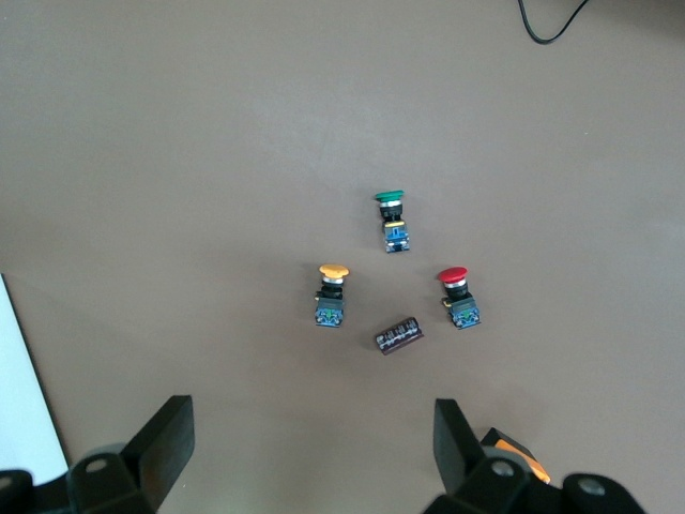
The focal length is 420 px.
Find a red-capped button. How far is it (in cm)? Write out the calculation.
Position in the image: (453, 275)
Endpoints: (439, 278), (467, 271)
Size in the image = sqrt((467 - 439)^2 + (278 - 271)^2) = 29 px
Real size: about 3.7 cm
Distance from the camera = focal length * real size / size in the image = 420 * 3.7 / 29 = 53.6 cm
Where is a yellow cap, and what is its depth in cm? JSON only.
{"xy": [334, 272], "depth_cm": 54.2}
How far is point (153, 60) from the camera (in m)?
0.53
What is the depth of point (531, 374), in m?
0.59
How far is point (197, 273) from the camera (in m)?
0.57
